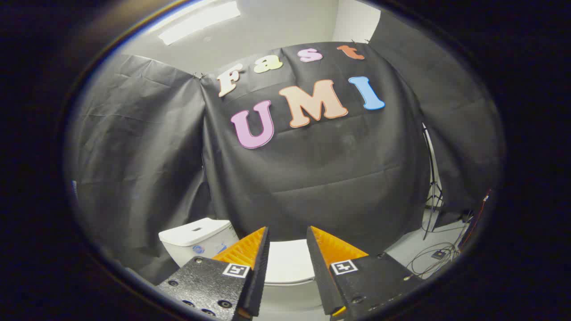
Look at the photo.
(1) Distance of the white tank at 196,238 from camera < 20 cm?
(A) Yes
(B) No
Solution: (B) No
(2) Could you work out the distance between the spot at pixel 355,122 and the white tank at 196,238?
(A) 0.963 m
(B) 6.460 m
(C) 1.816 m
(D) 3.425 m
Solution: (A) 0.963 m
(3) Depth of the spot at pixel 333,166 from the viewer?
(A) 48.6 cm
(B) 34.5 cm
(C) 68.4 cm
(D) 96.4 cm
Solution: (C) 68.4 cm
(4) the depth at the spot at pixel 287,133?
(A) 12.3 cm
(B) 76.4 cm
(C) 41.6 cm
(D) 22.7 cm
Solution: (B) 76.4 cm
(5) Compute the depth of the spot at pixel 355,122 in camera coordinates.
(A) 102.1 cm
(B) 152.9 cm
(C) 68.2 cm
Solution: (C) 68.2 cm
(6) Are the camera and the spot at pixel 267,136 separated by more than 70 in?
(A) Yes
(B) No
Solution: (B) No
